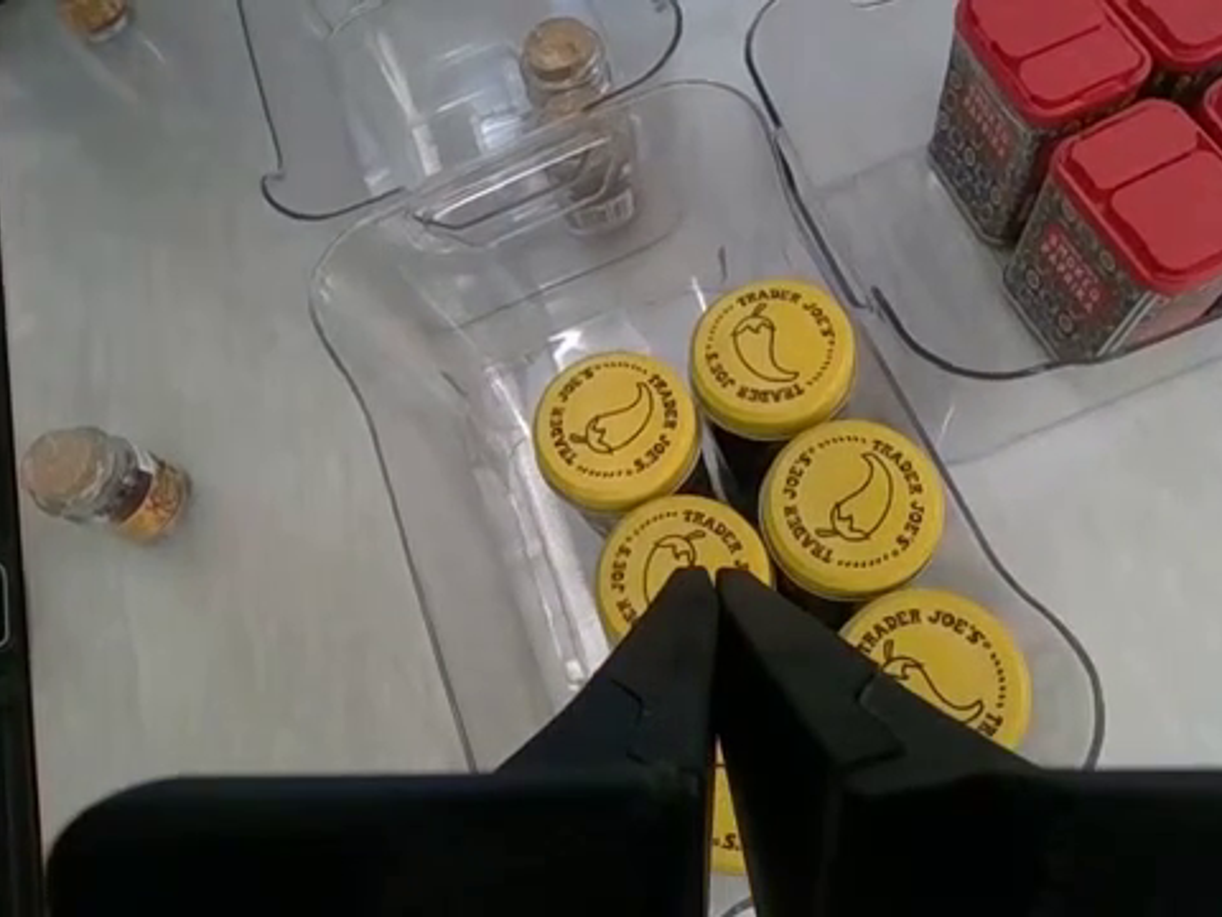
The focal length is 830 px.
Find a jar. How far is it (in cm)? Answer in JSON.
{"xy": [856, 482], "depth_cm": 23.0}
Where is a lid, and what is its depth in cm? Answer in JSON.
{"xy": [775, 347], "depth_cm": 24.7}
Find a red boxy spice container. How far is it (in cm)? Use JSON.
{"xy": [1154, 220], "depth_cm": 26.7}
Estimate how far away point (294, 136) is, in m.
0.46
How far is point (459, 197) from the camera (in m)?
0.31
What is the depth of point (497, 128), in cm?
43.9
